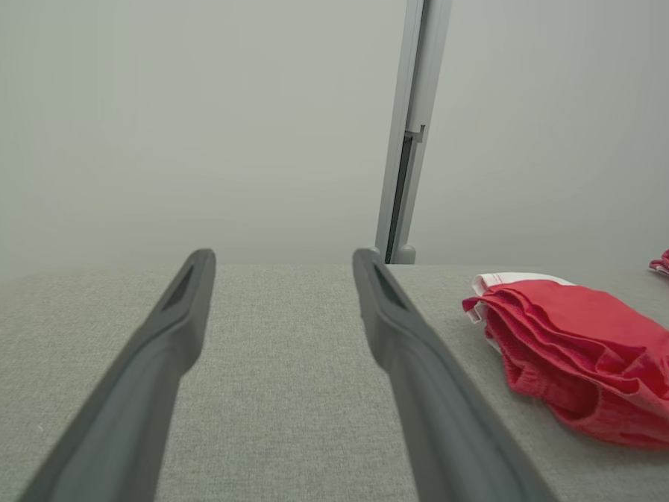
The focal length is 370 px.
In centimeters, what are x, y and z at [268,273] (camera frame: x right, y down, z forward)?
(-8.7, 2.9, 46.7)

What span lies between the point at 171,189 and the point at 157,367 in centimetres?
75.4

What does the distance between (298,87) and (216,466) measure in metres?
0.656

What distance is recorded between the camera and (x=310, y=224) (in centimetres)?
81.5

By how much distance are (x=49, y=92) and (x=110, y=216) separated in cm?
25.8

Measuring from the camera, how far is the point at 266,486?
204mm

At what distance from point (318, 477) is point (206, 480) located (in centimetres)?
6.7

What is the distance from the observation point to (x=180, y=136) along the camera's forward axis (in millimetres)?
695

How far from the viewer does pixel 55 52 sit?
23.67 inches

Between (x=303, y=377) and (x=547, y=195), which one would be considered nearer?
(x=303, y=377)

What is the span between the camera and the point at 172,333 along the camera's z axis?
7.2cm

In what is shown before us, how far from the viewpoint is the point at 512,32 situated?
27.92 inches

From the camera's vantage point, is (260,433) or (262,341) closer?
(260,433)

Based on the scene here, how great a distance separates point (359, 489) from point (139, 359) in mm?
195

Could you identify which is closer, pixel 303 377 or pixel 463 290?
pixel 303 377

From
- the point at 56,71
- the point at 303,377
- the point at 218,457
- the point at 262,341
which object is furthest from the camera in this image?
the point at 56,71

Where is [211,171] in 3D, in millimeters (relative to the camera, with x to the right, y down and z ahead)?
(-257, -167, 732)

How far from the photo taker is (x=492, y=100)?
2.494 feet

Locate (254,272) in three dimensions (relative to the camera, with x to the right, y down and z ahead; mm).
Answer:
(-105, 28, 463)

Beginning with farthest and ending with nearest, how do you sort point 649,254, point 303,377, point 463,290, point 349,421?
point 649,254 > point 463,290 > point 303,377 > point 349,421

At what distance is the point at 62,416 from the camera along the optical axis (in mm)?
227

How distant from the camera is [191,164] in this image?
0.720m

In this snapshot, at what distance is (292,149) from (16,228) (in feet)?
2.090
